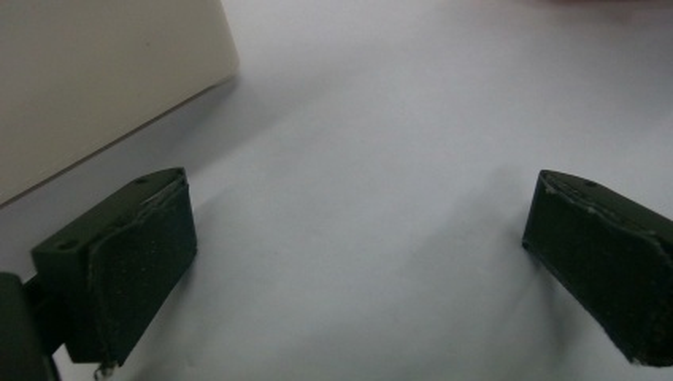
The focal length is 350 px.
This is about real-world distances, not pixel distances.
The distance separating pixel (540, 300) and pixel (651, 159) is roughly 6cm.
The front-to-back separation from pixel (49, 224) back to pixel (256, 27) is 4cm.
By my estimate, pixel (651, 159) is 10cm from the camera.
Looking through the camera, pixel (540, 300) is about 8cm away.
